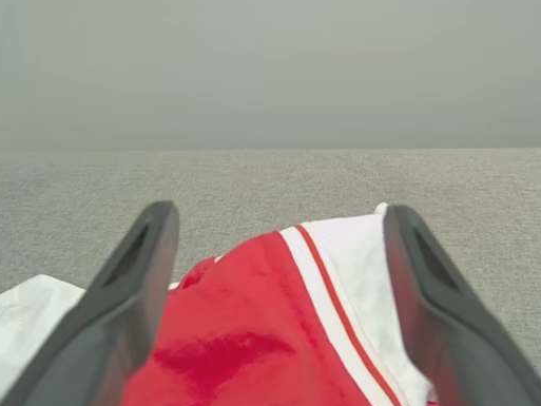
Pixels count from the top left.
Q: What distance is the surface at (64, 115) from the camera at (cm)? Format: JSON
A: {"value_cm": 78.5}
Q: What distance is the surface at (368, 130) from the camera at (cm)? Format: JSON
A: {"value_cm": 68.6}
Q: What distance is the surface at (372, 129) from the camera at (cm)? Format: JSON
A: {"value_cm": 68.3}
